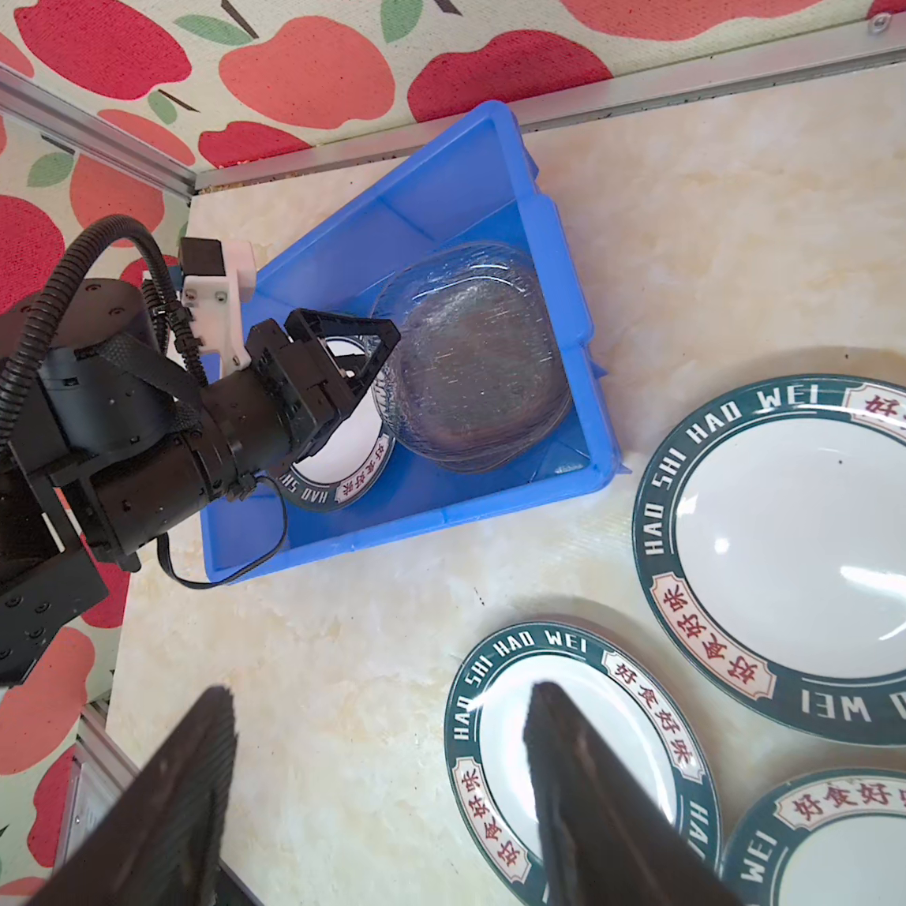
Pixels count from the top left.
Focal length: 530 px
Q1. What vertical jog, in the gripper's frame, puts the fingertips in line with the blue plastic bin at x=462, y=193 in centimeters?
A1. up: 4.4

Q2. If I'm the end effector, what's the offset to the lettered plate at x=851, y=838 from my fingertips in centimeters?
A2. right: 25.2; down: 22.8; forward: 9.1

Q3. How deep is the blue plastic bin at x=462, y=193 relative to the fingertips, in the gripper's pointing direction in centimeters? Leave out the unit.
A3. 37.4

Q4. Relative to my gripper, is the blue plastic bin at x=462, y=193 on the left or the right?
A4. right

